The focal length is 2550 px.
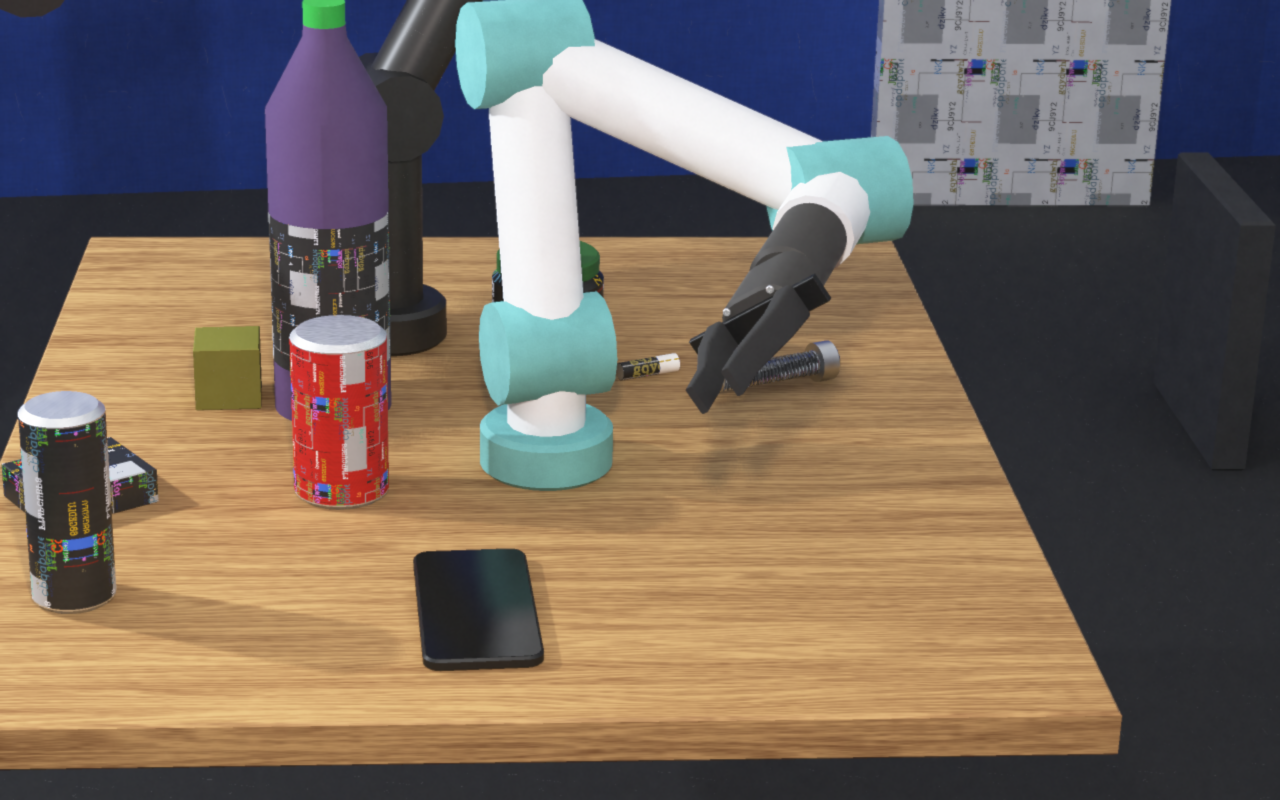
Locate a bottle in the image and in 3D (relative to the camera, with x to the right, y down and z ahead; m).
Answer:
(326, 190), at (-0.225, -0.150, 1.831)

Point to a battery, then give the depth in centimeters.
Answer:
(647, 366), 200.0 centimeters

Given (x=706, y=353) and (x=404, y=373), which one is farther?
(x=404, y=373)

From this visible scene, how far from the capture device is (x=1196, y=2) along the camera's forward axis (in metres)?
4.694

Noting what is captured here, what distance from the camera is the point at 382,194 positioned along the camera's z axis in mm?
1862

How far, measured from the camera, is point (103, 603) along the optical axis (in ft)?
5.317

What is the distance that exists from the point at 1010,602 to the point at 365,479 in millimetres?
448

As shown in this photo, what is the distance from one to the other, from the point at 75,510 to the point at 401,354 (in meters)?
0.489

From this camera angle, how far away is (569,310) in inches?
70.30

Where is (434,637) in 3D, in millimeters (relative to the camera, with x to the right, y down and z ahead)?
(-127, 147, 1580)

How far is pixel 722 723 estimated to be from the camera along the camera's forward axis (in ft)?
4.969

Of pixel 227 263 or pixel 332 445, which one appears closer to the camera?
pixel 332 445

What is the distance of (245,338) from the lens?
1.930m

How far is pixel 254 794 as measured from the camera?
2.641 meters

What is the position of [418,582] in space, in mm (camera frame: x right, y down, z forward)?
(-143, 118, 1650)

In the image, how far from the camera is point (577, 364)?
5.847ft

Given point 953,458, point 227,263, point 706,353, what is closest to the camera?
point 706,353

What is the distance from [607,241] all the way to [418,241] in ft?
1.030

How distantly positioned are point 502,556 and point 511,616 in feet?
0.282
